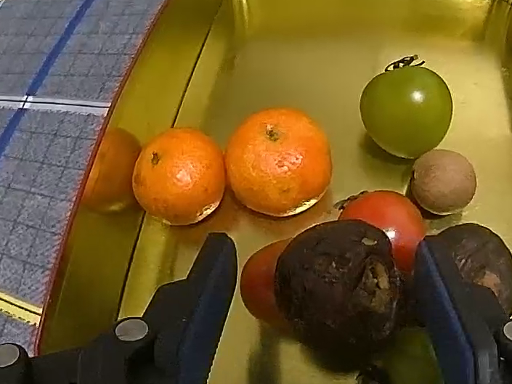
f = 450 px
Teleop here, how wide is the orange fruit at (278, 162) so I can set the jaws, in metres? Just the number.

0.037

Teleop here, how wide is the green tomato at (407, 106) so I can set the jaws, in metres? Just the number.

0.036

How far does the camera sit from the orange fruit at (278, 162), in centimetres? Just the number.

15.4

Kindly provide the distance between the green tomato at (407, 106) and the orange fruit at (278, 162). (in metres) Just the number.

0.052

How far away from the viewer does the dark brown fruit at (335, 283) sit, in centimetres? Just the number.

10.8

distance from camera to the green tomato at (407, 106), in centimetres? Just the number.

16.4

